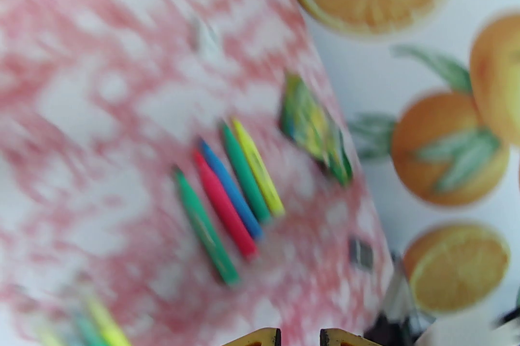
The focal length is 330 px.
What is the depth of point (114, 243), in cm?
21.3
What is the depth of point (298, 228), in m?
0.43
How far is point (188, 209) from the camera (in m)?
0.28
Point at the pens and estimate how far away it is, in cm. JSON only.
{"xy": [226, 201], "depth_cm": 30.9}
